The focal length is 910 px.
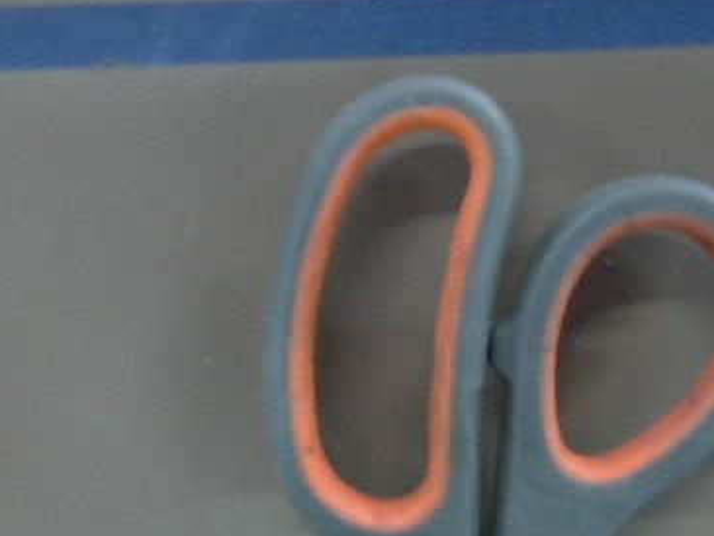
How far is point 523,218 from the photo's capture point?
6.02 inches

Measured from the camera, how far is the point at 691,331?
0.154 meters

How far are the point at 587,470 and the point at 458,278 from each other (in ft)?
0.128

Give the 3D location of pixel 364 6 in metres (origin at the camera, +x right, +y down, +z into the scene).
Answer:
(0.001, -0.042, 0.152)

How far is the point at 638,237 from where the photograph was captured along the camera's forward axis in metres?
0.153

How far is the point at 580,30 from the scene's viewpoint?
0.497ft

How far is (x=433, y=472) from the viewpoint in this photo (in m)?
0.145

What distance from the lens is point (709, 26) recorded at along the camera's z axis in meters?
0.151

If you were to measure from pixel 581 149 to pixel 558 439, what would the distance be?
0.049m

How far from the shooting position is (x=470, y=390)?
14.5 cm

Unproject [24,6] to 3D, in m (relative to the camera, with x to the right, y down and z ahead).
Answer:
(-0.053, -0.042, 0.153)

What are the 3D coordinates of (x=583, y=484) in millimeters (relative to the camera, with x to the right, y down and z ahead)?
(38, 36, 148)

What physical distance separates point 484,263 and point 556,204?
0.059ft

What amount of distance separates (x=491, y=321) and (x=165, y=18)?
73 millimetres

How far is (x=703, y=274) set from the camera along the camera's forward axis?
0.504ft

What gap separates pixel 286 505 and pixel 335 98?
70 millimetres

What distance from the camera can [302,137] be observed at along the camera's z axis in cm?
15.3

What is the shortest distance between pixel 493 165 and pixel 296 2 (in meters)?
0.042
